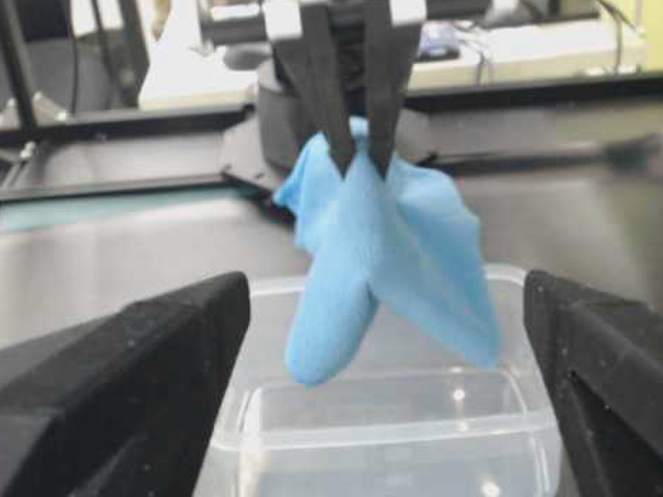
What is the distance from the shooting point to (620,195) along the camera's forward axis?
29.22 inches

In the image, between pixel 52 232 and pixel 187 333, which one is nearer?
pixel 187 333

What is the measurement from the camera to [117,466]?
0.126 m

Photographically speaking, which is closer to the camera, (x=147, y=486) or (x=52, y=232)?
(x=147, y=486)

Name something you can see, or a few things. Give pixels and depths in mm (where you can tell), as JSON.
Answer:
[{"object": "container", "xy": [388, 473]}, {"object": "towel", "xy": [382, 248], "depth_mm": 351}]

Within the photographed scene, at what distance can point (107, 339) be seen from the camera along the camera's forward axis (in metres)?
0.112

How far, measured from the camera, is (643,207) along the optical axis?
72.5cm

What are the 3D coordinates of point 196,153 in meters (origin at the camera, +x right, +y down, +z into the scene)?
(-0.124, -0.088, 0.856)

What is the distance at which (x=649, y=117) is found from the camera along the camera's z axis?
0.866 m

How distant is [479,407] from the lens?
0.546 meters

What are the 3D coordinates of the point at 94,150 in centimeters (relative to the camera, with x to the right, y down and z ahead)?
(-22.3, -9.3, 88.4)

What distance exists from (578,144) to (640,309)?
2.409 ft

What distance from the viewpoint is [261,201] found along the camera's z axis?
769 mm

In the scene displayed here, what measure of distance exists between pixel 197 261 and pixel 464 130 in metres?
0.301

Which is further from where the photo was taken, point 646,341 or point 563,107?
point 563,107

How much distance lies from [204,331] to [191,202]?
65.4 centimetres

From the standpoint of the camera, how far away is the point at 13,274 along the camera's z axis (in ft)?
2.297

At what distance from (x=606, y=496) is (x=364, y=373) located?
1.496 feet
